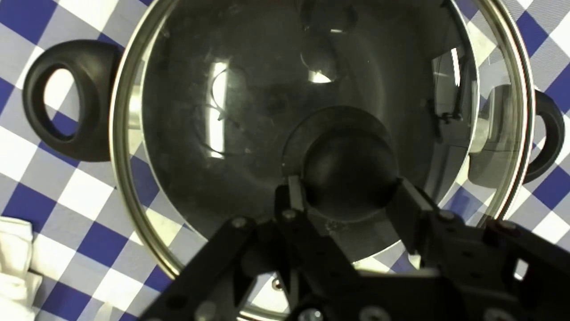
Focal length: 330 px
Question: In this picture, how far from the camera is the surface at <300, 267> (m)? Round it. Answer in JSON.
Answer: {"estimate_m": 0.10}

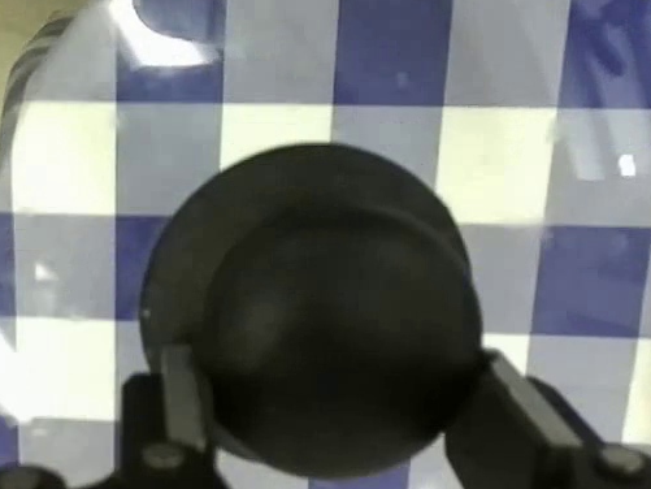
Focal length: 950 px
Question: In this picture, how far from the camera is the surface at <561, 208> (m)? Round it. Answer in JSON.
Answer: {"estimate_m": 0.38}

